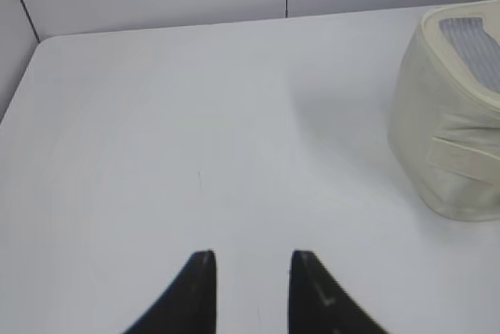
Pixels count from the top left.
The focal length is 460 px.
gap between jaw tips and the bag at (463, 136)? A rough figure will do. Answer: About 31 centimeters
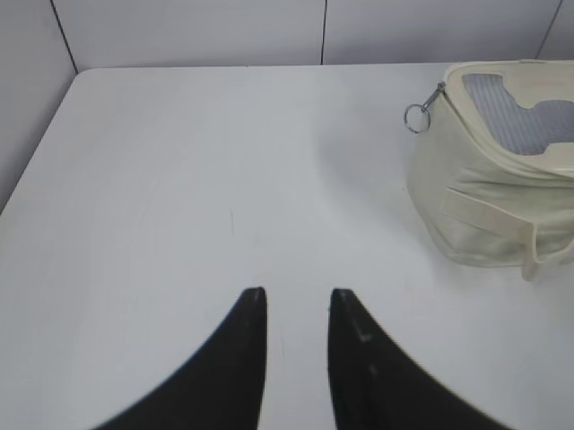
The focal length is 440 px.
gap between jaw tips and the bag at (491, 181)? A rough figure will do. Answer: About 30 centimeters
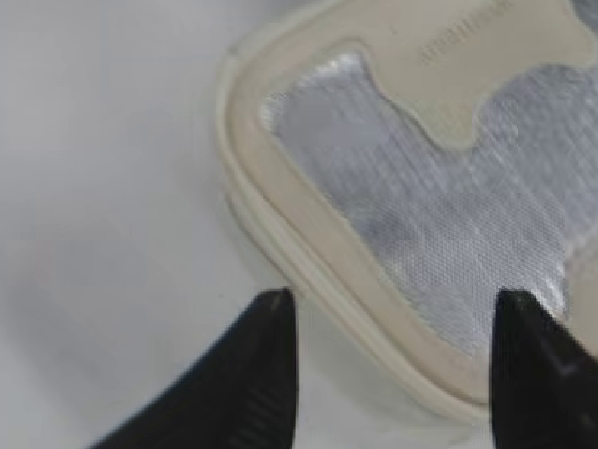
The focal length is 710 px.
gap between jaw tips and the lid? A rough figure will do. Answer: About 14 centimeters
